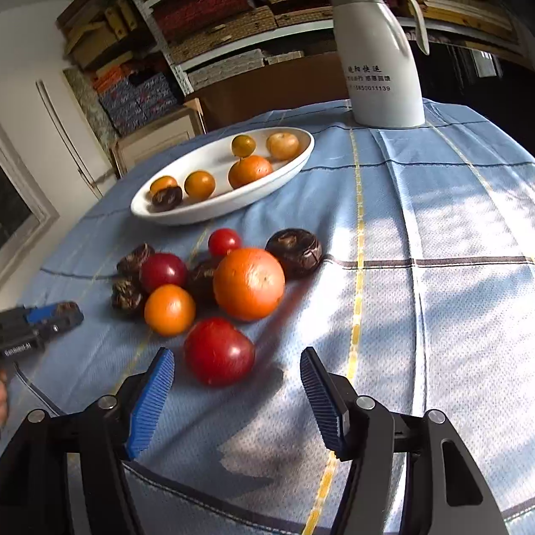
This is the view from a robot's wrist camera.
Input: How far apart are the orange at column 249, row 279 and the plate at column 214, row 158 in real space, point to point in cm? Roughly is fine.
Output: 33 centimetres.
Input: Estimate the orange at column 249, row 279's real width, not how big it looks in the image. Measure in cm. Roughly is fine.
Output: 4 centimetres.
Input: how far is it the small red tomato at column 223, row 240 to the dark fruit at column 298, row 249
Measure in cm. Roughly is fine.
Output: 6 centimetres.
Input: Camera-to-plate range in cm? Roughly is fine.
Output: 40 centimetres.
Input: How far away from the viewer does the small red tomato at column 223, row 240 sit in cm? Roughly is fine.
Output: 20 centimetres.
